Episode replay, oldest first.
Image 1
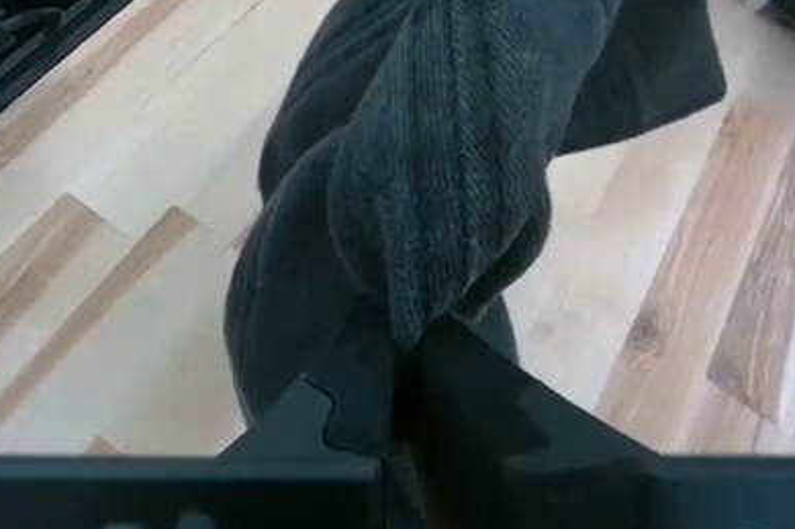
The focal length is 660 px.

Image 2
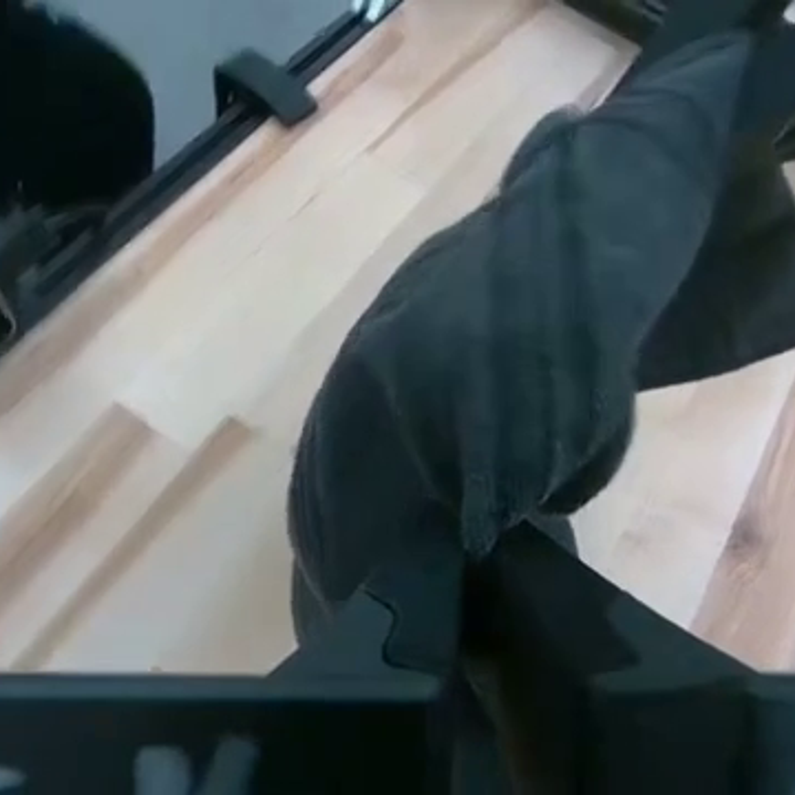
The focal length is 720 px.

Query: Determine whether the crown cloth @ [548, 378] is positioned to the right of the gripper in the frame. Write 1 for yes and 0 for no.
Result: 1
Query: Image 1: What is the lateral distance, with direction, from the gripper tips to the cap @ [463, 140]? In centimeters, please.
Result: right by 0.9 cm
